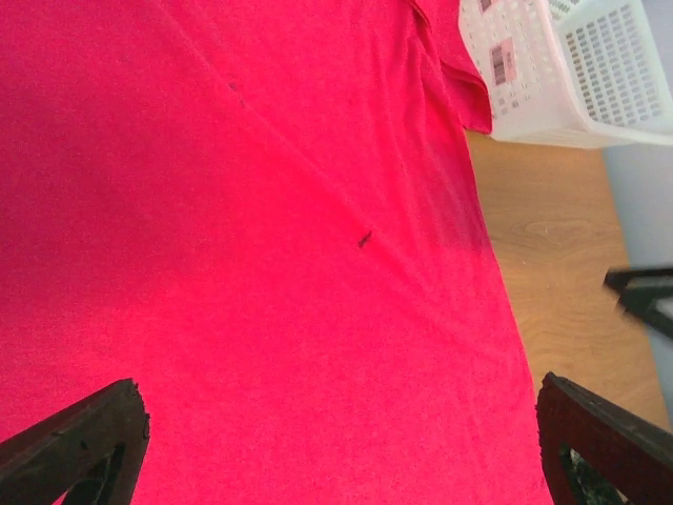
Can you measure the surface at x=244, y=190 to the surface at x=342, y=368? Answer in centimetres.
13.1 cm
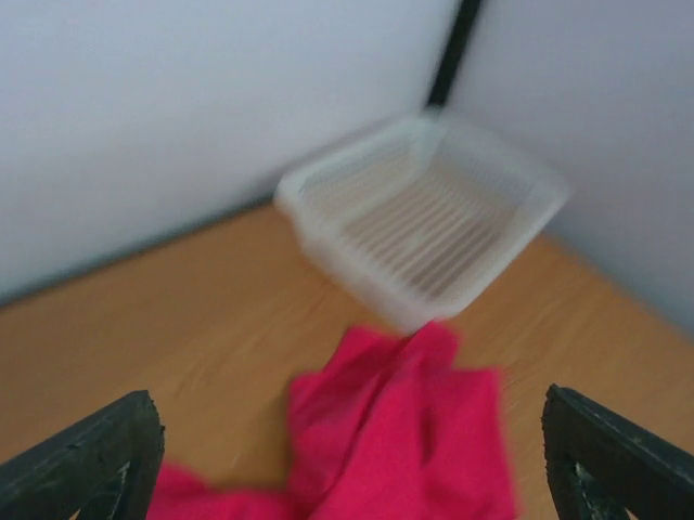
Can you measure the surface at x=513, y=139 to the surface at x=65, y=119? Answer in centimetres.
65.4 cm
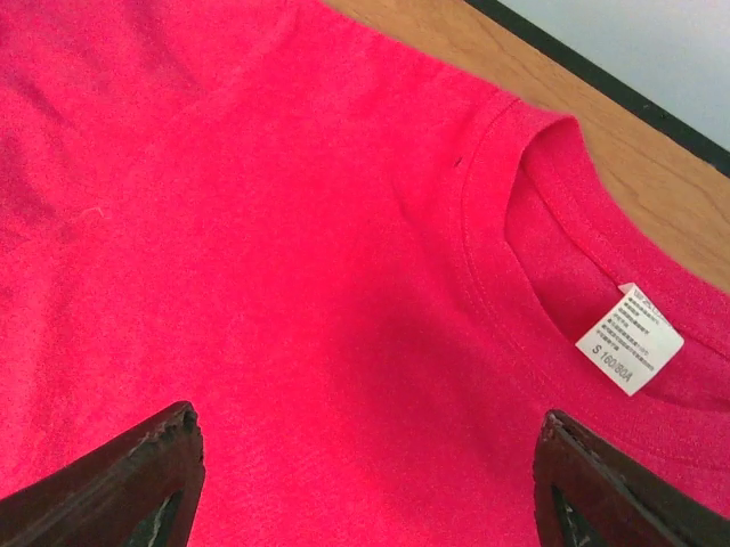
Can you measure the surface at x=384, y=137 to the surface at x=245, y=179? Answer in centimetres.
5.9 cm
